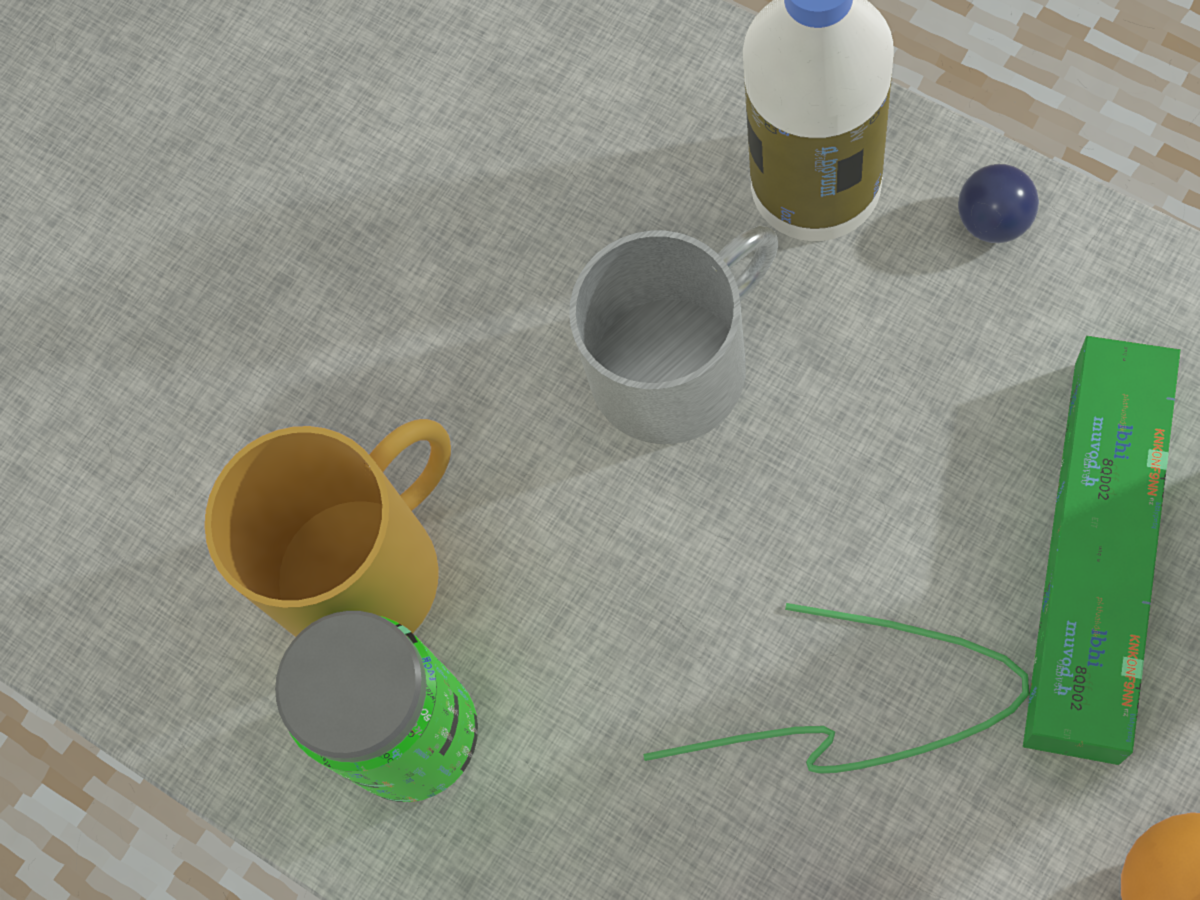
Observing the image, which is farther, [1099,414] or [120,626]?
[120,626]

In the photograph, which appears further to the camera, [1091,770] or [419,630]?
[419,630]

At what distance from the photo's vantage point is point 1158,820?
0.82 metres

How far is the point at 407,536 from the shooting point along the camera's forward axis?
32.34 inches

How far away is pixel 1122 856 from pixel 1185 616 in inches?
4.63

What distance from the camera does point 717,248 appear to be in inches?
36.61

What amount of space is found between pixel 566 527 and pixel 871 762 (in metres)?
0.19

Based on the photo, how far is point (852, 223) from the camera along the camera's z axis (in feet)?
3.01

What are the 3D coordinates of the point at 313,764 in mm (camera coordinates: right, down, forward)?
(-139, 153, 867)

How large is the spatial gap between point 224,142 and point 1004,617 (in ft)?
1.60

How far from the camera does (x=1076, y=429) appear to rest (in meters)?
0.84

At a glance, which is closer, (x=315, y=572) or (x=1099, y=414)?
(x=1099, y=414)

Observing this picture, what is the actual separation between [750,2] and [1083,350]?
1.15 metres

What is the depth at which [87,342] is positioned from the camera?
95.3 cm

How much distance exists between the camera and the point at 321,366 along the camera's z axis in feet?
3.06

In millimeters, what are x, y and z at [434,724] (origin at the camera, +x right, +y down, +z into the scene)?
(-71, 118, 767)

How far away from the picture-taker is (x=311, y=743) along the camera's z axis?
738 millimetres

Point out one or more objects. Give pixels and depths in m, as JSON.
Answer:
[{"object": "ball", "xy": [998, 203], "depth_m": 0.880}]
